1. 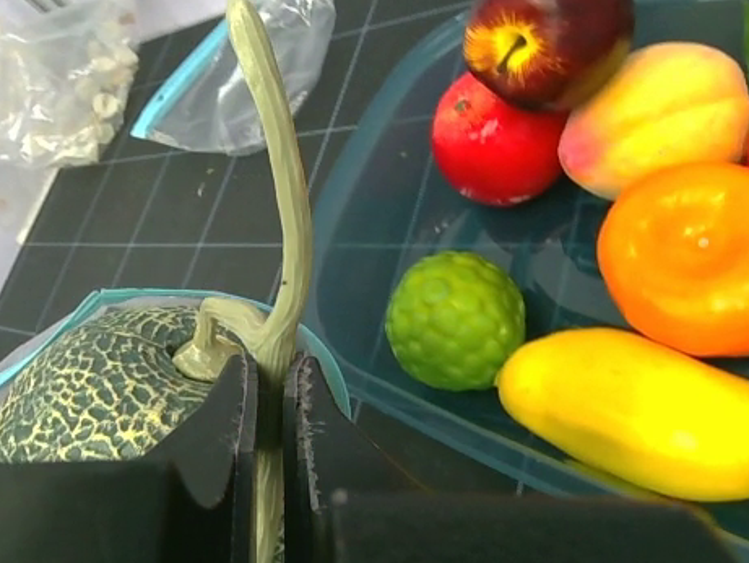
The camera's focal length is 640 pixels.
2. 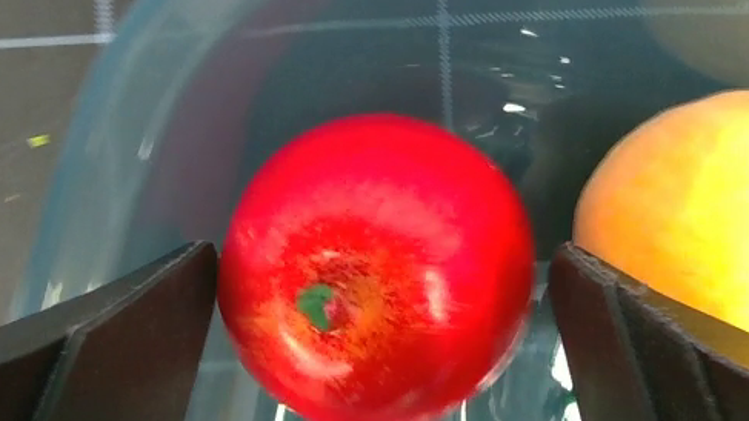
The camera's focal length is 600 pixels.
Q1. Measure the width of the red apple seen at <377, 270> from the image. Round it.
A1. 7 cm

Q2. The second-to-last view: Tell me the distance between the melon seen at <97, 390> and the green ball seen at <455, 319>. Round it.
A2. 19 cm

